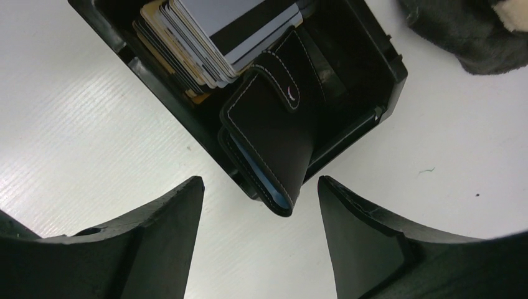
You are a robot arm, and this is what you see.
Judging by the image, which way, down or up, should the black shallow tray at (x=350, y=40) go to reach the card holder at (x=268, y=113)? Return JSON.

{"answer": "down"}

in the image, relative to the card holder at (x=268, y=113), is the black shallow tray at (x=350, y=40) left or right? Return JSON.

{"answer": "right"}

